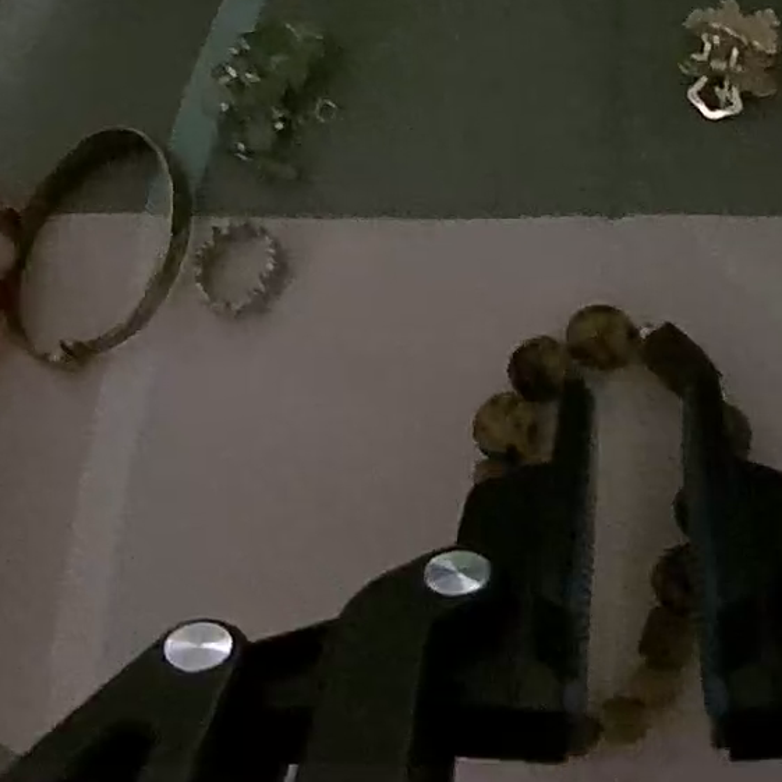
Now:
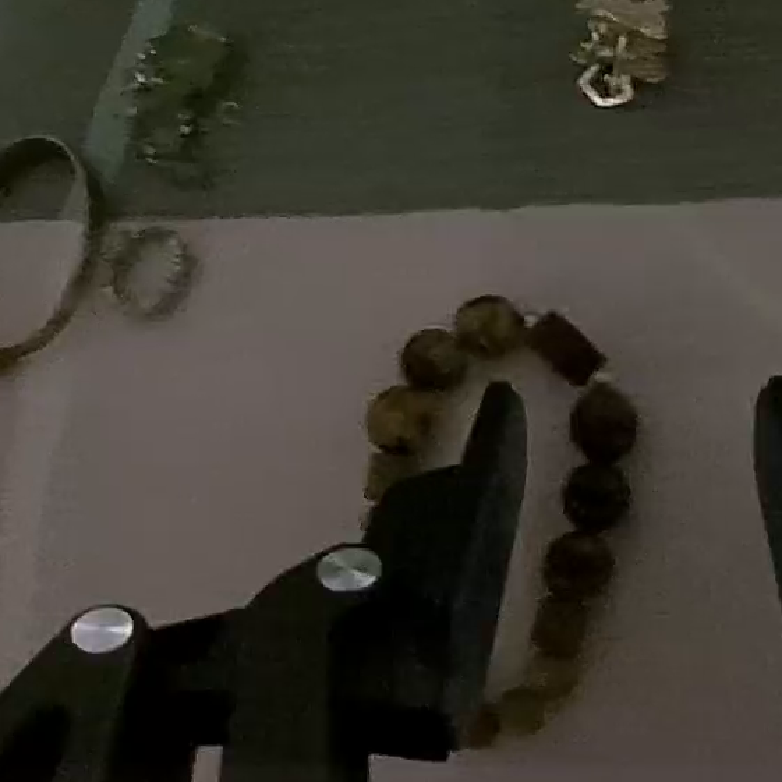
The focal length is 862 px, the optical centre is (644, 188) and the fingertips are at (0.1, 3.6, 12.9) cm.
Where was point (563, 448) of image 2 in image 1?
[676, 460]
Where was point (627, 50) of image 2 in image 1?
[739, 63]
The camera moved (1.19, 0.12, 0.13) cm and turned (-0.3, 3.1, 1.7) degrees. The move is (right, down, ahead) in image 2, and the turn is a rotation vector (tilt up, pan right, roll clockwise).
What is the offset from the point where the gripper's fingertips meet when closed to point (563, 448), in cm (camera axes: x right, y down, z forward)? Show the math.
Same point in image 1: (676, 460)
Lens distortion: small
Corrected for the turn = (676, 460) rotated by (0.3, -3.1, -1.7) degrees = (637, 454)
Disparity in x = 637 - 563 = 74 px
Pixels from centre = 637 - 644 = -7 px
Depth = (focal length × move right - pixels from centre × move ahead) / disparity = (862 × 1.19 - (-7) × 0.13) / 74 = (1025.78 - (-0.91)) / 74 = 1026.69 / 74 = 13.9 cm
Right of the camera ≈ -1.4 cm
Down from the camera ≈ 4.4 cm
From the fingertips = (right, down, depth) - fingertips = (-1.4, 4.4, 13.9) - (0.1, 3.6, 12.9) = (-1.5, 0.8, 1.0) cm
Would the fingertips close on that exact spot? maybe
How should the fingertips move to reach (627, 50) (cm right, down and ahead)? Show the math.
Same point in image 1: (739, 63)
Lens distortion: small
Corrected for the turn = (739, 63) rotated by (0.3, -3.1, -1.7) degrees = (688, 57)
Disparity in x = 688 - 627 = 61 px
Pixels from centre = 688 - 644 = 44 px
Depth = (focal length × move right - pixels from centre × move ahead) / disparity = (862 × 1.19 - 44 × 0.13) / 61 = (1025.78 - 5.72) / 61 = 1020.06 / 61 = 16.7 cm
Right of the camera = (x - centre x) × depth / focal length = (627 - 644) × 16.7 / 862 = -0.3 cm
Down from the camera = (y - centre y) × depth / focal length = (50 - 188) × 16.7 / 862 = -2.7 cm
From the fingertips = (right, down, depth) - fingertips = (-0.3, -2.7, 16.7) - (0.1, 3.6, 12.9) = (-0.4, -6.3, 3.8) cm
Would the fingertips close on that exact spot? no
